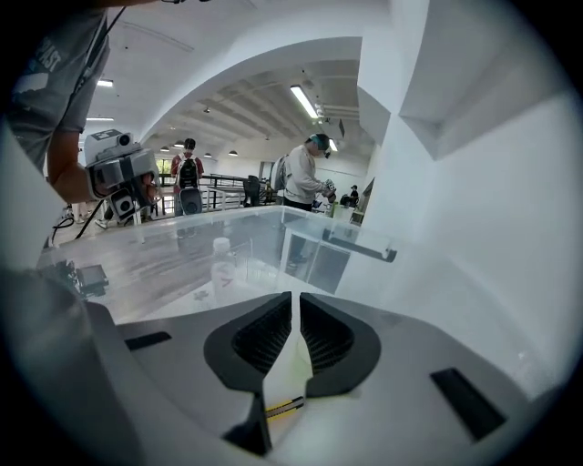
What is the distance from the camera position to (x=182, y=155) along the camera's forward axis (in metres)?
1.52

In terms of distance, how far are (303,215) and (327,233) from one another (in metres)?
0.07

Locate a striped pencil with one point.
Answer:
(283, 407)

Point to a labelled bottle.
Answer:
(221, 258)

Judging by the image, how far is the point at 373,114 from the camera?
468 millimetres

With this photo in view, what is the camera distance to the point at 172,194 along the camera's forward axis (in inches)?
64.72

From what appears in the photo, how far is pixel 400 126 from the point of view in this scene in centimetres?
35.7

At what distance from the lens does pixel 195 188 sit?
158.8 centimetres

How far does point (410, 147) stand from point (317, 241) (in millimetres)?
482

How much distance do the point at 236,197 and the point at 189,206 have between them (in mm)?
2569

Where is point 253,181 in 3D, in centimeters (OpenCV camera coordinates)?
(-87.7, -107.9, 286.3)

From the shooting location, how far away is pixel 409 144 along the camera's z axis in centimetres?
35.6

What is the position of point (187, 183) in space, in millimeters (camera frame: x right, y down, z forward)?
(-1436, -638, 1533)

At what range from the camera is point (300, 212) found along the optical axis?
12.77 inches

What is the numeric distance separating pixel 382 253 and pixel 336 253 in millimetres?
102

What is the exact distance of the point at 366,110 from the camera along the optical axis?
48.9cm
